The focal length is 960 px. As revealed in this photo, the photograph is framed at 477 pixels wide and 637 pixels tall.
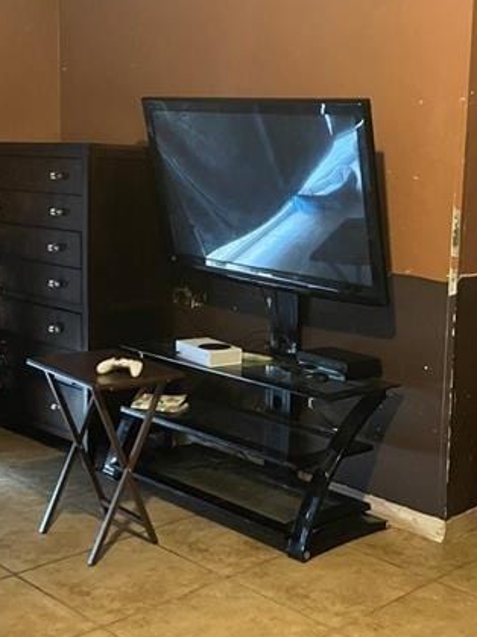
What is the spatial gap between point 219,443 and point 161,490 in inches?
16.9

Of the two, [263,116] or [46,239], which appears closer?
[263,116]

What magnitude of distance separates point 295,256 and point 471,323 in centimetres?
67

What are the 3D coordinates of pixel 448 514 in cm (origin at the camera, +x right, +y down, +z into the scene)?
(74, 69, 336)

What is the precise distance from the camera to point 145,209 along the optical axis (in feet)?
13.4

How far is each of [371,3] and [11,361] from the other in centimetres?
223

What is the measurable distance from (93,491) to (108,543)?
0.53 metres

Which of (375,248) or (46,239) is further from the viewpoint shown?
(46,239)

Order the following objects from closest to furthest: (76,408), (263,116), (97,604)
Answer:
(97,604)
(263,116)
(76,408)

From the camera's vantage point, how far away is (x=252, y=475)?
154 inches

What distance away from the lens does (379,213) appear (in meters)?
3.14

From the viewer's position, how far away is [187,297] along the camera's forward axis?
4.20 metres

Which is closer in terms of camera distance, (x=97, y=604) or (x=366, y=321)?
(x=97, y=604)

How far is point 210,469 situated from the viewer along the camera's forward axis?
13.0 ft

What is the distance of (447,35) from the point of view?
124 inches

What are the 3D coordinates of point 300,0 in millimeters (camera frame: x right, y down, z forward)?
(232, -1198, 3599)

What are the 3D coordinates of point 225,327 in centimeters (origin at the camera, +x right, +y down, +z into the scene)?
(-5, 4, 407)

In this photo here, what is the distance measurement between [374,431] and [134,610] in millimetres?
1131

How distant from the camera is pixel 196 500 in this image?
3.63 meters

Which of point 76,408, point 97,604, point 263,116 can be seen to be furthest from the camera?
point 76,408

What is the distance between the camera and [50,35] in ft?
15.6

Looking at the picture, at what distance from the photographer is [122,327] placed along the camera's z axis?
160 inches

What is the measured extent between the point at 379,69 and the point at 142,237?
1.27 metres
